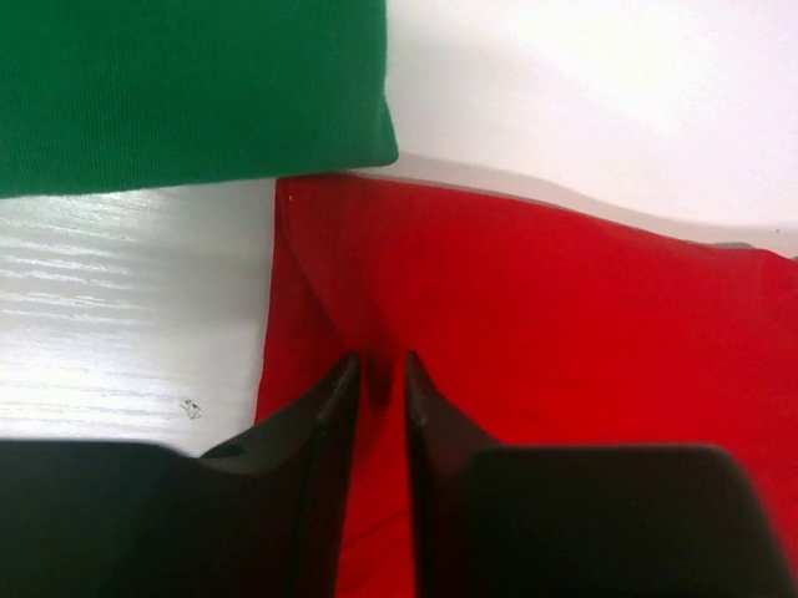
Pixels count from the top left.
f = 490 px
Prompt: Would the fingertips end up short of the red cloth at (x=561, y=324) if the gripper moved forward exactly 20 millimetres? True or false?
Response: true

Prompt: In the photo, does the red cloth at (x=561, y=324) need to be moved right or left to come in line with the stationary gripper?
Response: left

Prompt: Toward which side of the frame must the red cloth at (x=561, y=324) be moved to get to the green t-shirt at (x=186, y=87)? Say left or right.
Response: left

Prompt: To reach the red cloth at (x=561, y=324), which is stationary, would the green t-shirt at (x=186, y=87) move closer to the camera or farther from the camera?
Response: farther

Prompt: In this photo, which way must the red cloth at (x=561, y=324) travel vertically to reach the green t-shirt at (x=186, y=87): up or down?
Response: up

